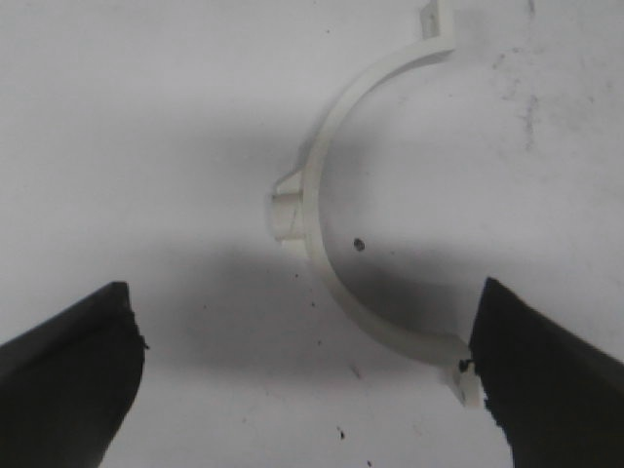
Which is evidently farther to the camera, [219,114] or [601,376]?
[219,114]

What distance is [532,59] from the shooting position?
0.649 ft

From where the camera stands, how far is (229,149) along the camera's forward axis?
0.196 meters

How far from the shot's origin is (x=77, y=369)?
0.265 feet

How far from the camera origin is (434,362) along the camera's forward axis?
0.196m

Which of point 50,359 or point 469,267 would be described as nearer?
point 50,359

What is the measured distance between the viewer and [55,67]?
193 mm

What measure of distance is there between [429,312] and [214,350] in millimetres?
91

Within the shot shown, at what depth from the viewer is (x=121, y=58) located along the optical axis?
194mm

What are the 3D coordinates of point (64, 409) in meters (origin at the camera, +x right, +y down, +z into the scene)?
(-0.040, 0.032, 0.078)

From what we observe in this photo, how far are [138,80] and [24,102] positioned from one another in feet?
0.152

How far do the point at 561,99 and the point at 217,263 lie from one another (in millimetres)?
157

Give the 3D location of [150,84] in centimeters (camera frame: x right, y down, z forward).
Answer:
(-6.6, -5.2, 19.5)

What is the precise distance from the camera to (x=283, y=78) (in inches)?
7.71

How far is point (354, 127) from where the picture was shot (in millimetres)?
197

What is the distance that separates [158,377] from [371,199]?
115 millimetres

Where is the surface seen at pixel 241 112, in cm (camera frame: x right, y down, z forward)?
(-2.9, -4.1, 19.6)

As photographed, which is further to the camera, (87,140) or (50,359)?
(87,140)

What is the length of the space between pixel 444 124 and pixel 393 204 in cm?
3.9

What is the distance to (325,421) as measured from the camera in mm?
202

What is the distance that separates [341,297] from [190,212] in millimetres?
71
